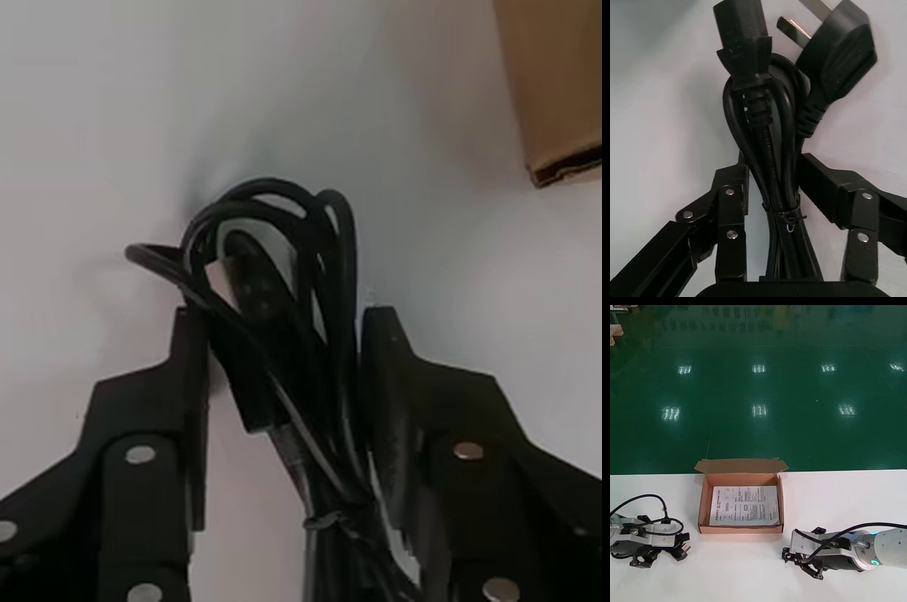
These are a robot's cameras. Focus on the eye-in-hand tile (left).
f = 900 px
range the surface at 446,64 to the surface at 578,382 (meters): 0.075
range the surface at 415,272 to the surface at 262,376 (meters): 0.057
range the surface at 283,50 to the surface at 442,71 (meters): 0.037
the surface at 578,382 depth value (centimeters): 20.3
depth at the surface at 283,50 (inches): 7.2
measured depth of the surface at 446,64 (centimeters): 19.7
